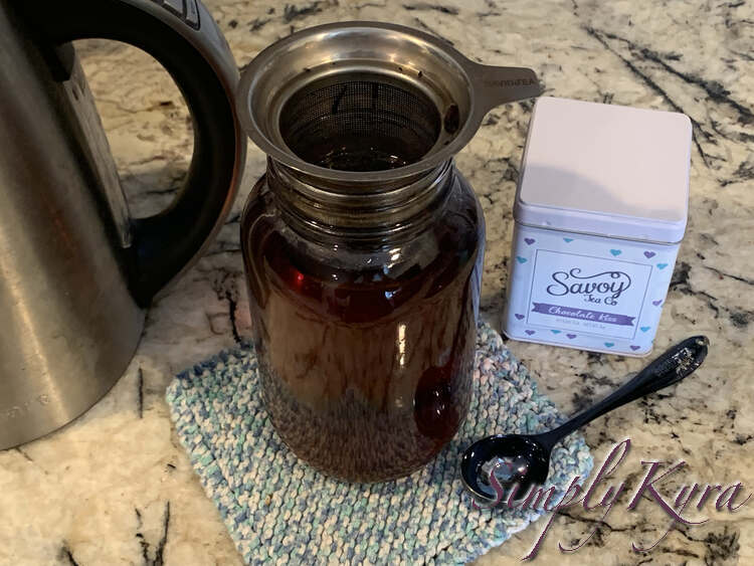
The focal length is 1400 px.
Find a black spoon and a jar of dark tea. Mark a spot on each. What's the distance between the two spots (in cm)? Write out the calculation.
Black spoon: pixel (539, 446), depth ≈ 64.8 cm
Jar of dark tea: pixel (363, 243), depth ≈ 56.4 cm
Difference in the image plane ≈ 12.2 cm
Depth difference = 64.8 - 56.4 = 8.4 cm
Distance = √(difference in the image plane² + depth difference²) = √(12.2² + 8.4²) = 14.8 cm
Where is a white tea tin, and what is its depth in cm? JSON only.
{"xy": [597, 224], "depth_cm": 63.8}
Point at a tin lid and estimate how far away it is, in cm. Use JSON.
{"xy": [606, 171], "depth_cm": 66.1}
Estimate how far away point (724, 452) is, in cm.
65.9
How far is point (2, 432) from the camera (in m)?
0.656
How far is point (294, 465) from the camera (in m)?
0.653
